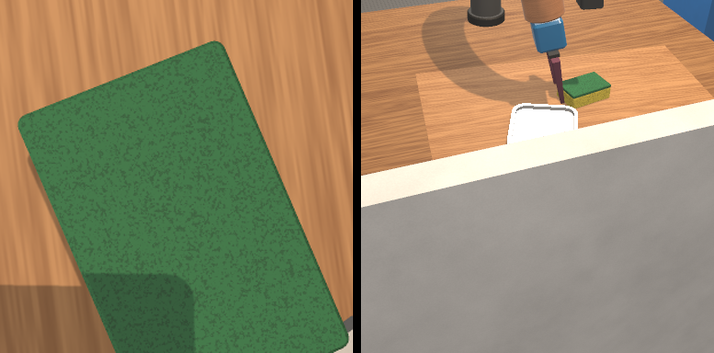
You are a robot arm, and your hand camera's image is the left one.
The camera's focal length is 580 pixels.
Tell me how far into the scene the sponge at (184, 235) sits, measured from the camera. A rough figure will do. About 14 cm
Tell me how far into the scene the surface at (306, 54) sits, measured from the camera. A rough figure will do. About 18 cm
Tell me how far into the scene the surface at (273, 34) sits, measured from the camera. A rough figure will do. About 18 cm
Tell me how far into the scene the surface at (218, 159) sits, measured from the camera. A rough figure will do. About 15 cm
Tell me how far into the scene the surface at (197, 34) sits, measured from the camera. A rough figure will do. About 18 cm
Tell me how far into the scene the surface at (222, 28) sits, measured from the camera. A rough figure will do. About 18 cm
